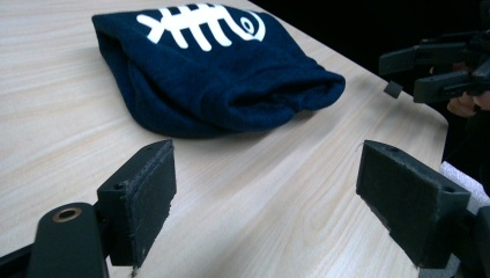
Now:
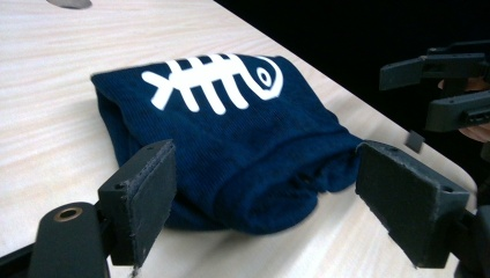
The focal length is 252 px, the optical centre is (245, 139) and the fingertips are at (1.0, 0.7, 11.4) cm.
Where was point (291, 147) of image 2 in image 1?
[269, 71]
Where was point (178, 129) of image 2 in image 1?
[170, 55]
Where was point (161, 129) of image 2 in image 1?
[155, 53]
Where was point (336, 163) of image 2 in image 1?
[312, 92]
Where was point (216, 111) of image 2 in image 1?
[203, 48]
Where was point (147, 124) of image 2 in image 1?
[142, 49]
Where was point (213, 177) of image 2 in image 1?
[200, 86]
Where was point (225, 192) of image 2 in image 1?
[210, 93]
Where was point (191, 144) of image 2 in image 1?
[181, 66]
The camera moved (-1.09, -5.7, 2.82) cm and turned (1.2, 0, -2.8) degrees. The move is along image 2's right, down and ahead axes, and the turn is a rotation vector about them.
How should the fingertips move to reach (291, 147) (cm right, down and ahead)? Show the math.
Match in image 1: (269, 71)
Lens distortion: small
With the camera's turn undone = (269, 71) rotated by (-1.2, 0, 2.8) degrees = (272, 78)
Disparity in y = 78 - 147 = -69 px
Pixels from centre = 78 - 139 = -61 px
Depth = (focal length * move down - pixels from centre * move ahead) / disparity = (252 * (-5.7) - (-61) * 2.82) / (-69) = (-1436.4 - (-172.02)) / (-69) = -1264.38 / (-69) = 18.3 cm
Right of the camera = (x - centre x) * depth / focal length = (291 - 245) * 18.3 / 252 = 3.3 cm
Down from the camera = (y - centre y) * depth / focal length = (147 - 139) * 18.3 / 252 = 0.6 cm
Offset = (right, down, depth) - fingertips = (3.3, 0.6, 18.3) - (1.0, 0.7, 11.4) = (2.3, -0.1, 6.9) cm
Between the fingers? no
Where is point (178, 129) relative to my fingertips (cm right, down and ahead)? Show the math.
Match in image 1: (170, 55)
Lens distortion: small
With the camera's turn undone = (170, 55) rotated by (-1.2, 0, 2.8) degrees = (175, 57)
Disparity in y = 57 - 129 = -72 px
Pixels from centre = 57 - 139 = -82 px
Depth = (focal length * move down - pixels from centre * move ahead) / disparity = (252 * (-5.7) - (-82) * 2.82) / (-72) = (-1436.4 - (-231.24)) / (-72) = -1205.16 / (-72) = 16.7 cm
Right of the camera = (x - centre x) * depth / focal length = (178 - 245) * 16.7 / 252 = -4.4 cm
Down from the camera = (y - centre y) * depth / focal length = (129 - 139) * 16.7 / 252 = -0.7 cm
Offset = (right, down, depth) - fingertips = (-4.4, -0.7, 16.7) - (1.0, 0.7, 11.4) = (-5.4, -1.4, 5.3) cm
Between the fingers? no
